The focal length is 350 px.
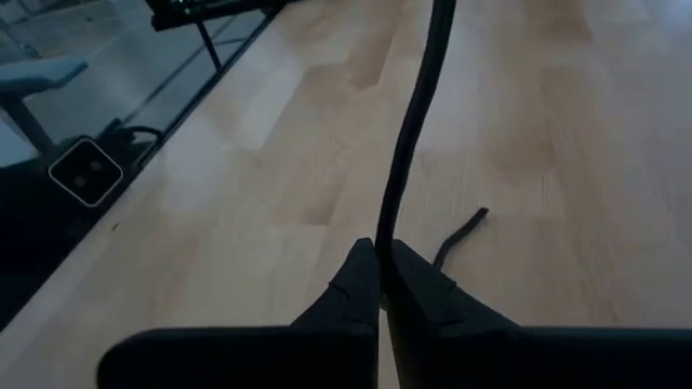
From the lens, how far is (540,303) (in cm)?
15.3

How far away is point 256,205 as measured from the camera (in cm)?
24.5

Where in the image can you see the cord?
(416,129)

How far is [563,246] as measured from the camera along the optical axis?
0.168m

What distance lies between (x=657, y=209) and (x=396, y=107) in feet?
0.582

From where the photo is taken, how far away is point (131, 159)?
1.037 ft

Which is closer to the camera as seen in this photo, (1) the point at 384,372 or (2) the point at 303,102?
(1) the point at 384,372

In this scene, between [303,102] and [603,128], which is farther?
[303,102]

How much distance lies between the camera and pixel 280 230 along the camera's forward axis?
223mm

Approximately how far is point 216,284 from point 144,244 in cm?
8.1

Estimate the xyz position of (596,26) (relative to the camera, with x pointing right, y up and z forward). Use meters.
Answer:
(0.204, 0.141, 0.288)

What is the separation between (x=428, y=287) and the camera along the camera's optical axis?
2.86 inches

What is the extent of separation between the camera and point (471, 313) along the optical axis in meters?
0.062

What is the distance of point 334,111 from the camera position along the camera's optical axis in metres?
0.301

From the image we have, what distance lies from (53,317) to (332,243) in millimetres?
186

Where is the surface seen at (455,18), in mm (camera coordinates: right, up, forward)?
(110, 184, 362)

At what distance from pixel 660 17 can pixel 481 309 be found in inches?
13.51

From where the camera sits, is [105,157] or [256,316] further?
[105,157]
